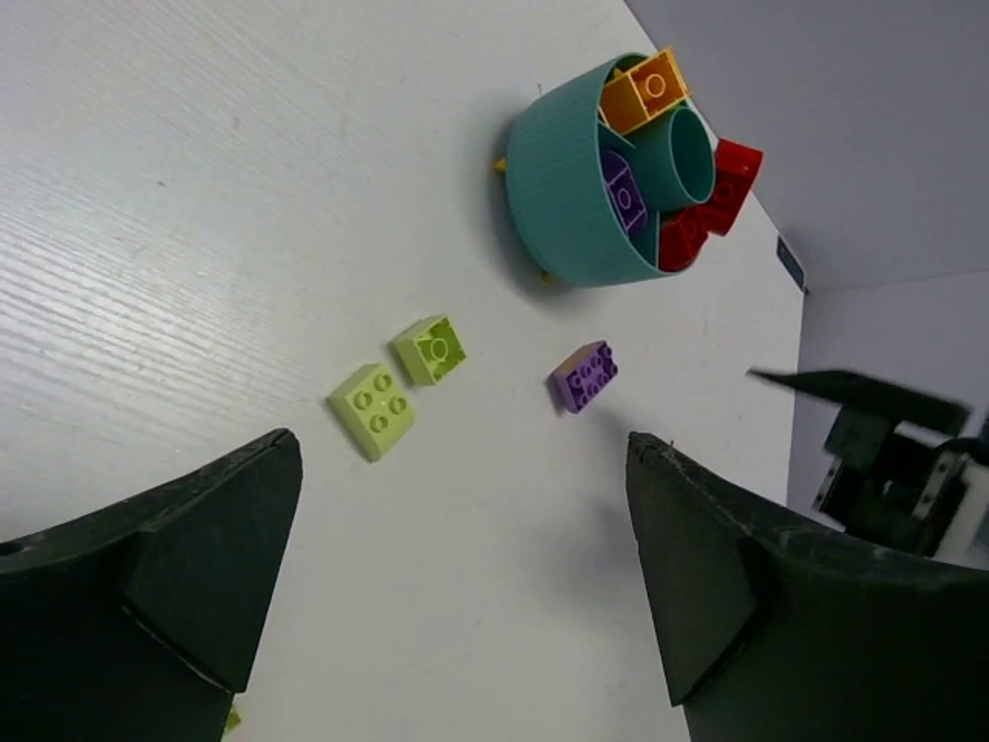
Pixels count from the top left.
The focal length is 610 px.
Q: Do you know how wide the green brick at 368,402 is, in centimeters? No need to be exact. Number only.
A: 4
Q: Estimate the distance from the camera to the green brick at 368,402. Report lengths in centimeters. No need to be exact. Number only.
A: 33
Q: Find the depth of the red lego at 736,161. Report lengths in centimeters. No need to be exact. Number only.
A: 41
